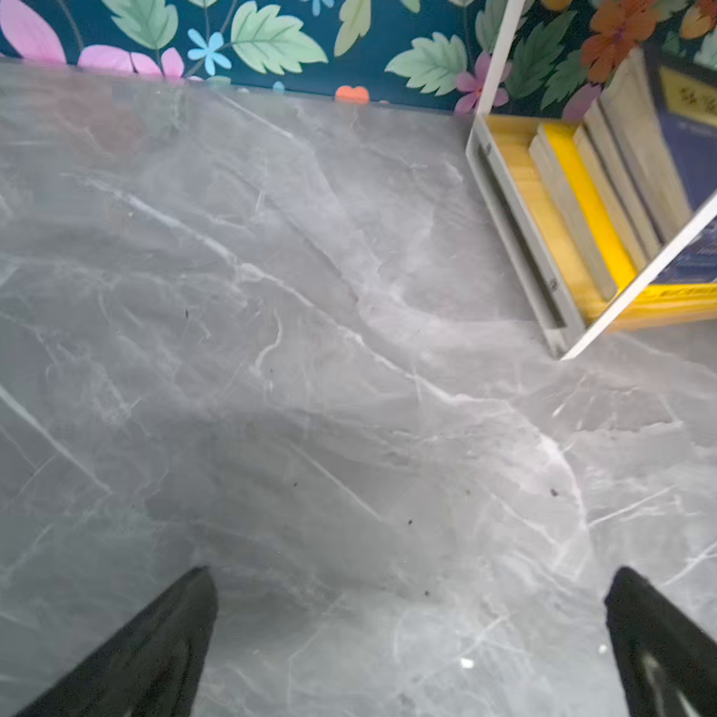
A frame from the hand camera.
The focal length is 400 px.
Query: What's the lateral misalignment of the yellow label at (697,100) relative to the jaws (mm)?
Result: Close to 190 mm to the right.
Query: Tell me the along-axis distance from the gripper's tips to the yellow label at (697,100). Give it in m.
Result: I'd say 0.243 m.
